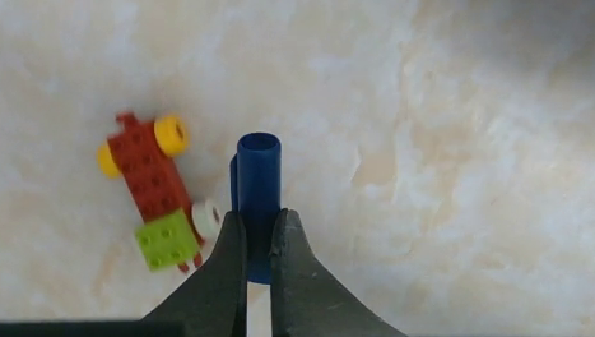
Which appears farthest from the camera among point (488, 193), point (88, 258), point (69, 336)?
point (88, 258)

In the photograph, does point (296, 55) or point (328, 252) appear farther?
point (328, 252)

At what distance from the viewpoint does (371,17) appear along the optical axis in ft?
1.174

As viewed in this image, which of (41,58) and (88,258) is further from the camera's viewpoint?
(88,258)

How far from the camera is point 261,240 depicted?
0.391ft

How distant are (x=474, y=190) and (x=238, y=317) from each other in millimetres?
319

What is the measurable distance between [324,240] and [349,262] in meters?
0.024

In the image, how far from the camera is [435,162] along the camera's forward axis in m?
0.373

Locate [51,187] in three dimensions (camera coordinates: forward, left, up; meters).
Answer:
(0.415, 0.191, -0.014)

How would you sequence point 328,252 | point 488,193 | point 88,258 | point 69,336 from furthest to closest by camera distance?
point 88,258, point 328,252, point 488,193, point 69,336

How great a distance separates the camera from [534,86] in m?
0.354

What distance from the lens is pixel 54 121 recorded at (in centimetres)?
40.3

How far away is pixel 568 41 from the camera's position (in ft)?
1.134

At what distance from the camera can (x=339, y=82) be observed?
0.369 meters

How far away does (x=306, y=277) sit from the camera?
0.097 meters

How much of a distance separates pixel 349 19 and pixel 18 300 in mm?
344

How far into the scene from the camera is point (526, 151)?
36.4cm

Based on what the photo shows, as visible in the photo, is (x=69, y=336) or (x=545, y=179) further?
(x=545, y=179)

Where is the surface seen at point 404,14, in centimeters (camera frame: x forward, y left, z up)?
(35.5, -6.8, 9.9)

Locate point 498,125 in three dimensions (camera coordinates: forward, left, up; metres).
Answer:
(0.362, -0.129, 0.028)

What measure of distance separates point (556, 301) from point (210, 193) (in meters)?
0.248

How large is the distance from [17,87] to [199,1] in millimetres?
157

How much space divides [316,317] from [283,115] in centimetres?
30.6
